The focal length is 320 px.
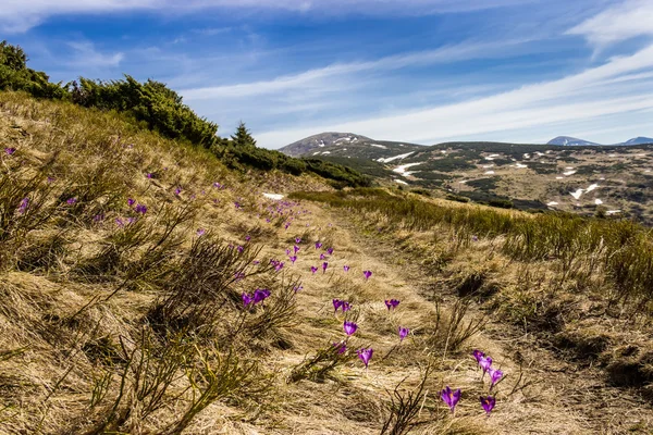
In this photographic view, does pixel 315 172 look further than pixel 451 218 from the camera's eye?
Yes

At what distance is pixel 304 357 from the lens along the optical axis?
215 cm

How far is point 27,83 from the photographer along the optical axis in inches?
465

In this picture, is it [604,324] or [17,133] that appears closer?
[604,324]

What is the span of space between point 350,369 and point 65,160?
13.7 ft

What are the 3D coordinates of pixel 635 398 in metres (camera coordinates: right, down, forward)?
(2.02, 1.19, 2.07)

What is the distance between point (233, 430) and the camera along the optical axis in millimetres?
1366

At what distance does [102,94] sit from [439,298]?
15.4 meters

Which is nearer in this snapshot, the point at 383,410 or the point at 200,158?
the point at 383,410

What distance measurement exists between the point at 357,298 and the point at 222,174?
22.3 feet

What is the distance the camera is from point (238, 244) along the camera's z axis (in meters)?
4.61

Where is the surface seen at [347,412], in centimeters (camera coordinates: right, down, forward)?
(12, 107, 174)

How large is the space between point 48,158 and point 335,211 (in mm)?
12622

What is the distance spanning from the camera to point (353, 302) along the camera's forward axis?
137 inches

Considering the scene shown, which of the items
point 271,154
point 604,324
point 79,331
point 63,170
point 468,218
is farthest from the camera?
point 271,154

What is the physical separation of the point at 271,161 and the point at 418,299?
24.0m

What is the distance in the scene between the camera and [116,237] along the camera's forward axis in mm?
2676

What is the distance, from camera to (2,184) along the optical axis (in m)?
2.22

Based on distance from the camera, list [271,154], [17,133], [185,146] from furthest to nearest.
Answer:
[271,154]
[185,146]
[17,133]

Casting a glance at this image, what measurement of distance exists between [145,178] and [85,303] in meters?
4.08

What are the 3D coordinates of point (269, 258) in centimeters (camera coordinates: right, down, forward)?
(-73, 52, 403)

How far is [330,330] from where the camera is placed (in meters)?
2.66

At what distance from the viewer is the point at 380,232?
895cm
